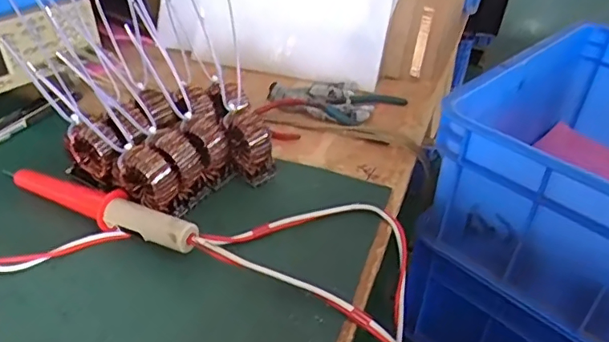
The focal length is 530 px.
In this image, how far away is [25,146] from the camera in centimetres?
63.8

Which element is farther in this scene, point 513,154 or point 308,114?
point 308,114

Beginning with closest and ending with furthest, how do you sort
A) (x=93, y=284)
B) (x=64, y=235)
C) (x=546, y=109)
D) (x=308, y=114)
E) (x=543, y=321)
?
(x=93, y=284)
(x=64, y=235)
(x=543, y=321)
(x=308, y=114)
(x=546, y=109)

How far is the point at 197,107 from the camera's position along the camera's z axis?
0.63 meters

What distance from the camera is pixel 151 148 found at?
21.56 inches

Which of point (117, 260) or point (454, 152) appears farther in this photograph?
point (454, 152)

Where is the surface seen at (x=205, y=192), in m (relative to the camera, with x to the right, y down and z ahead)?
(-0.110, 0.024, 0.593)

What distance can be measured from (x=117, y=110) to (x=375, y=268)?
311 mm

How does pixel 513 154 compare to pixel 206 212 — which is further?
pixel 206 212

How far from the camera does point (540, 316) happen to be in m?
0.60

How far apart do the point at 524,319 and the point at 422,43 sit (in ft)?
1.23

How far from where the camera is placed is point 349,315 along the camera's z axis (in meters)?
0.49

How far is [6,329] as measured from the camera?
17.96 inches

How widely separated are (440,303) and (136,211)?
0.42 m

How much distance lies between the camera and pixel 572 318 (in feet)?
1.89

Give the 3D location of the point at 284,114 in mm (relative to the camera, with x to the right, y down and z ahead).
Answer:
(-28, -77, 730)

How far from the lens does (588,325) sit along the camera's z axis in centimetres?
56.8

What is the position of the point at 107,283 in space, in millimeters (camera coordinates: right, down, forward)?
(-182, 104, 491)

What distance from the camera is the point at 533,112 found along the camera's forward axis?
34.78 inches

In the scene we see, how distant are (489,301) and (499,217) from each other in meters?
0.12

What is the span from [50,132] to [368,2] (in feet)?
1.42

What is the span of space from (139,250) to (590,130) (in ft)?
2.65

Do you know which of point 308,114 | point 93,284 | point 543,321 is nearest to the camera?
point 93,284
